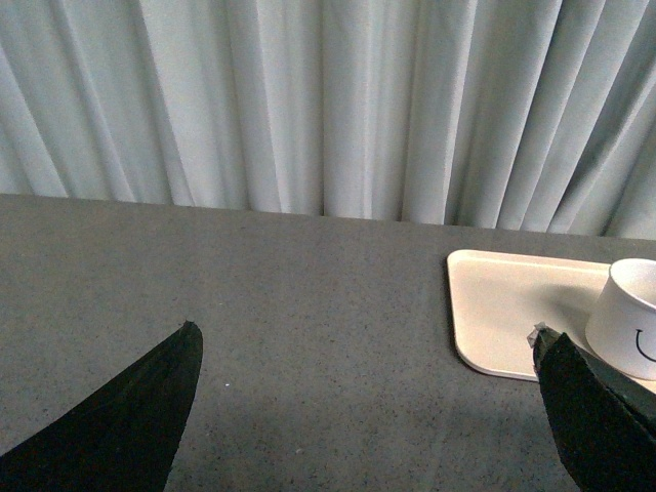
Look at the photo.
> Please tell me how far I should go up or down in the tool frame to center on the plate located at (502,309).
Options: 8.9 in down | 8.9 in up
8.9 in down
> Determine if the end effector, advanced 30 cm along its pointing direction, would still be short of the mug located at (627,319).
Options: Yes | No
No
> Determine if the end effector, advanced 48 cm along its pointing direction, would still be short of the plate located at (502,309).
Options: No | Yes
No
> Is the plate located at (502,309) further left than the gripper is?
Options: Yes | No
No
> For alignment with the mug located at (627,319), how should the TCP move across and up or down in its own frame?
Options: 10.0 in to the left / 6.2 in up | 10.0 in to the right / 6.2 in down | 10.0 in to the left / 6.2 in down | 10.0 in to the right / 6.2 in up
10.0 in to the right / 6.2 in down
